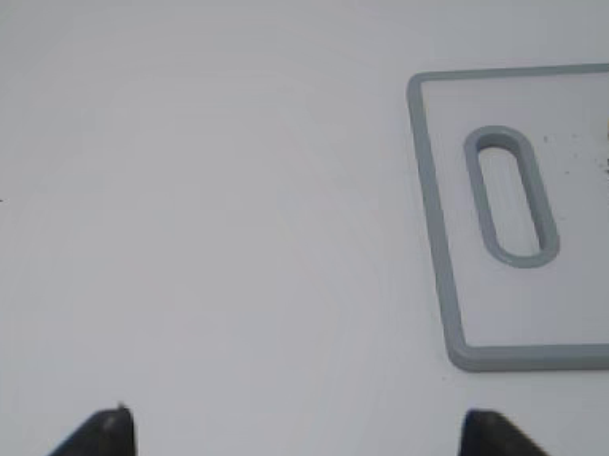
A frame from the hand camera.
[request] the depth at the point at (19, 391)? In cm, please.
[reply] ~38 cm
[request] Of the two, the point at (226, 158) and the point at (18, 312), which is closest to the camera?
[reply] the point at (18, 312)
[request] Which is closer to the camera if you compare the point at (347, 135) and the point at (232, 347)?
[reply] the point at (232, 347)
[request] what is distance of the point at (560, 267) to the camera
In cm, please.
[reply] ~42 cm
